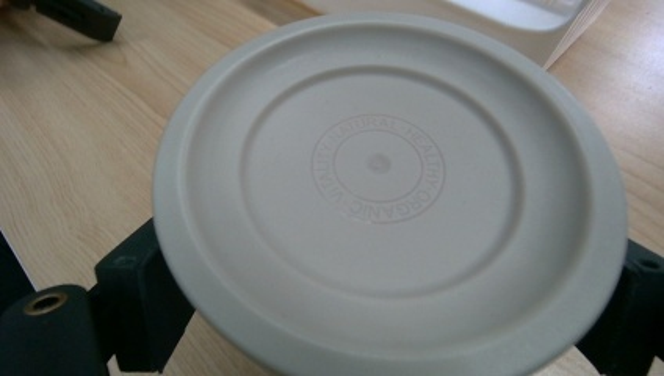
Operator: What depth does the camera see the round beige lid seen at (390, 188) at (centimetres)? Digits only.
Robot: 7.7
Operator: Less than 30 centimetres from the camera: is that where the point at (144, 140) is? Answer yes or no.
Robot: Yes.
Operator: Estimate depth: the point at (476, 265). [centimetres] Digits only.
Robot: 6.6
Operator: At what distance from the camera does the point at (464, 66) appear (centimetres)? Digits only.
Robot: 8.8
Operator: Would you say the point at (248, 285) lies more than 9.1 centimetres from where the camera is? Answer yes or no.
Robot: No.
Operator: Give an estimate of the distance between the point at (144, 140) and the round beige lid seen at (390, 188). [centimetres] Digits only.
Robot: 15.7
